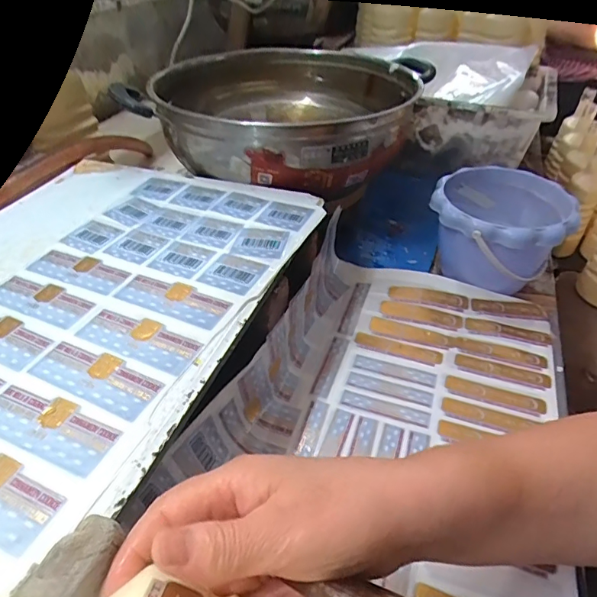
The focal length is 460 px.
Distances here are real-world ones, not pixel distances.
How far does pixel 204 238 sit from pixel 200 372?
156 mm

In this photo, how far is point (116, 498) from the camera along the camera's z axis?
0.822 feet

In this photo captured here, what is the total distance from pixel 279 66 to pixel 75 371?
1.744 feet

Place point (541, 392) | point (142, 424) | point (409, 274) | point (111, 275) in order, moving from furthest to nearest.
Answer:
point (409, 274) → point (541, 392) → point (111, 275) → point (142, 424)

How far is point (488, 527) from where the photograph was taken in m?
0.239

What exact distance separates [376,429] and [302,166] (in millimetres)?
268

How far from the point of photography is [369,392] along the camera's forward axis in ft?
1.504

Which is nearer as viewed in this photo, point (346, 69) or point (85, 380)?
point (85, 380)

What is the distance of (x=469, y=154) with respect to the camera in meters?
0.756

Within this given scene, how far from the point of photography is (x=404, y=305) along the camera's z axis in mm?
539

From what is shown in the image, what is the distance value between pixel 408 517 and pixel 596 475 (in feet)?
0.427

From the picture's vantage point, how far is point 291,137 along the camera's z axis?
45.8 cm

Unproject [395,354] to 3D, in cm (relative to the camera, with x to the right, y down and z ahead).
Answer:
(10.4, 6.0, 49.4)

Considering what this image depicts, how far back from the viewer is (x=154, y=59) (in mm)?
1010

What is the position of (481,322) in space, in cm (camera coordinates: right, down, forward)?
(20.7, 2.7, 52.6)

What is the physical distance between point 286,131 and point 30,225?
26.8 centimetres

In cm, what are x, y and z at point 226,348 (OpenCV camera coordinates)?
(-5.1, 3.5, 32.9)

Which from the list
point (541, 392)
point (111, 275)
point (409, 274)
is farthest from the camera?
point (409, 274)

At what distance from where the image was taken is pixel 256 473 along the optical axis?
21.8cm

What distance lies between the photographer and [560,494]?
0.824 feet

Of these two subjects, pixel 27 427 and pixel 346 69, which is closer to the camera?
pixel 27 427

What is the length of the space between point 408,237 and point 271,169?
0.869ft

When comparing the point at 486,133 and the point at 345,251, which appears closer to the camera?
the point at 345,251
